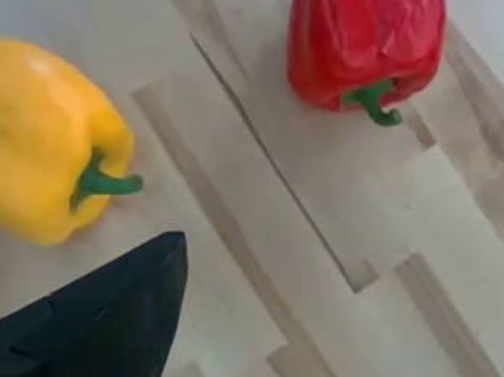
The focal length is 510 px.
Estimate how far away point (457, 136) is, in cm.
29.7
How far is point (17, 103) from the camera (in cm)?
19.3
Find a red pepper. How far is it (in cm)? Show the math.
Location: (367, 25)
Edges: (290, 18), (442, 37)
Span in pixels = √((442 − 290)² + (37 − 18)²) = 153 px
Real span ≈ 7.0 cm
Distance from the camera = focal length × real span / span in pixels = 510 × 7.0 / 153 = 23.3 cm
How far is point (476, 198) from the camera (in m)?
0.294
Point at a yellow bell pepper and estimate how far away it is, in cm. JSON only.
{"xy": [21, 126], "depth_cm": 19.2}
